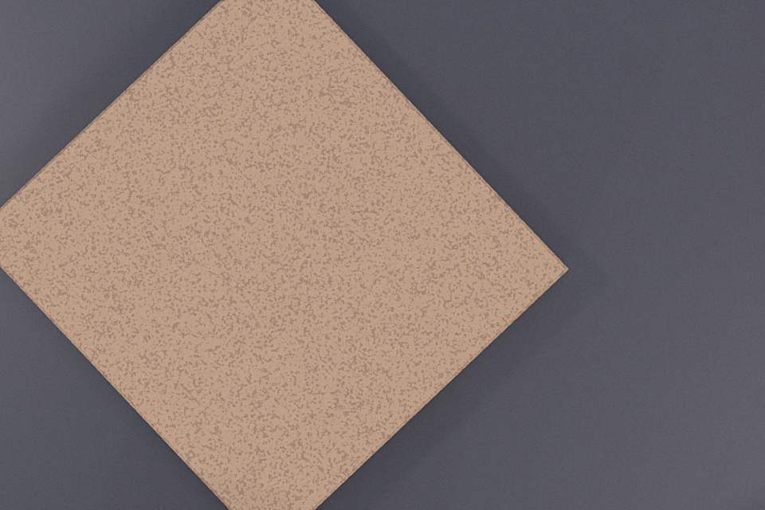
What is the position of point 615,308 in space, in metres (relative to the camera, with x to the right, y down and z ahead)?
(0.064, 0.015, 0.461)

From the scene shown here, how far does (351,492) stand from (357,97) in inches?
4.29

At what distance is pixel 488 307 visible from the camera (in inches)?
17.28

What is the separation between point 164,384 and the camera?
0.439 m

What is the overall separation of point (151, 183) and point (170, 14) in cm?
5.3

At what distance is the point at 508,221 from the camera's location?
43.9 cm

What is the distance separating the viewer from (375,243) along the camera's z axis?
43.9 centimetres

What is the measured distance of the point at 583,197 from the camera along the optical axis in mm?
462

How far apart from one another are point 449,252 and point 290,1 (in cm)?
7.8

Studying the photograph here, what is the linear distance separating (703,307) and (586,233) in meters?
0.038

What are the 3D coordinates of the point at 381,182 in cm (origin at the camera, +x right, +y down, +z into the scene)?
(0.0, -1.9, 43.9)

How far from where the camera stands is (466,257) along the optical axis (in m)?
0.439

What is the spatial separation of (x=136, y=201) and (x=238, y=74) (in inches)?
1.68

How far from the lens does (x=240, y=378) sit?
439 mm

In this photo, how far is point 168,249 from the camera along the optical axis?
0.439 metres

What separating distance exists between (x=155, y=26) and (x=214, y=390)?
0.339 ft

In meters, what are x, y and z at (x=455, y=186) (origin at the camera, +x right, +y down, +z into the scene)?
(0.019, -0.018, 0.439)

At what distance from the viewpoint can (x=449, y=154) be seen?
0.440m
